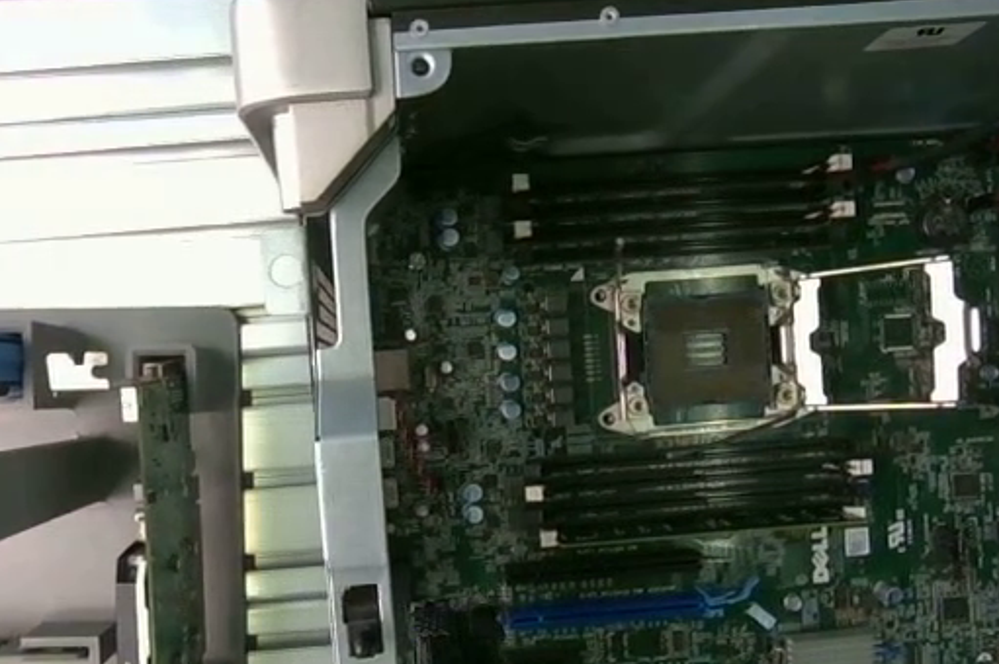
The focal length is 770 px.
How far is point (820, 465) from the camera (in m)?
0.35
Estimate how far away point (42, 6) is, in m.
0.36
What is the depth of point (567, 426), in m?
0.35
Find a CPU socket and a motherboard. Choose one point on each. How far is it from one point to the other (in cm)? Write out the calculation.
CPU socket: at (702, 336), depth ≈ 35.0 cm
Motherboard: at (694, 395), depth ≈ 35.1 cm
Gap in the image plane ≈ 2.7 cm
Depth gap = 35.1 - 35.0 = 0.1 cm
Distance = sqrt(gap in the image plane^2 + depth gap^2) = sqrt(2.7^2 + 0.1^2) = 2.7 cm
